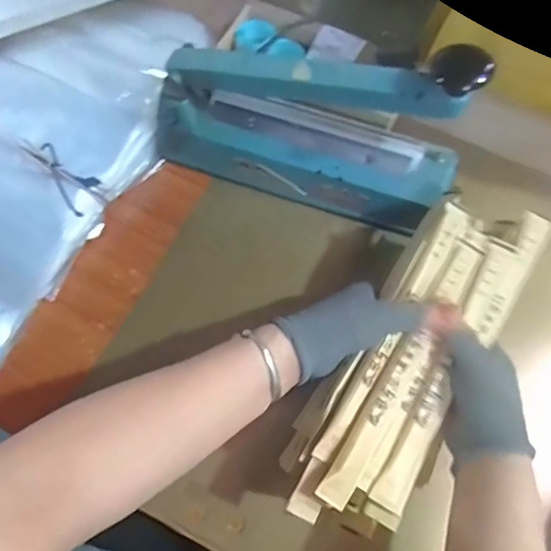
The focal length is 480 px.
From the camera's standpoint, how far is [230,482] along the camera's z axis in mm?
425

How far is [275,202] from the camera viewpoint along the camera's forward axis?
620mm

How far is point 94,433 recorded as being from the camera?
0.942 feet

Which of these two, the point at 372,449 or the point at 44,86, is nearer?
the point at 372,449

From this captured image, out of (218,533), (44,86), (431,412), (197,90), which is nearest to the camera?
(431,412)

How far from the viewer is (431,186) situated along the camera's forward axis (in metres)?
0.449

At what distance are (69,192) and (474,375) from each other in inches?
15.80

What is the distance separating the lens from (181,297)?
1.887ft

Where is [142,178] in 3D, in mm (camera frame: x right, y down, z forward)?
(-149, -108, 532)

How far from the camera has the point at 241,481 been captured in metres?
0.426

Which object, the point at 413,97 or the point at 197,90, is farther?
the point at 197,90

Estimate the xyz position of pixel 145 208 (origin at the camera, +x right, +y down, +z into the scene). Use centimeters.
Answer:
(-15.0, -7.8, 55.2)

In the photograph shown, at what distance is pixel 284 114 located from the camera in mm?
452

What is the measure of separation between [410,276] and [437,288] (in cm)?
2.4

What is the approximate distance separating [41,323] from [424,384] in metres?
0.361

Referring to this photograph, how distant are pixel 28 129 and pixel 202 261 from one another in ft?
0.764

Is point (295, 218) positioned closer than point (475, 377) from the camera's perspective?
No

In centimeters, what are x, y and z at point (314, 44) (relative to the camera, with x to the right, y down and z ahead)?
(4.2, -24.8, 51.3)

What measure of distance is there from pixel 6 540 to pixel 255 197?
447 millimetres

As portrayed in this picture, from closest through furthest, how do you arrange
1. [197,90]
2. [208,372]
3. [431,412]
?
[208,372], [431,412], [197,90]

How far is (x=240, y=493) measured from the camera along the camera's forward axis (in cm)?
42.3

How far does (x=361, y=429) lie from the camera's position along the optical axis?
0.353 meters
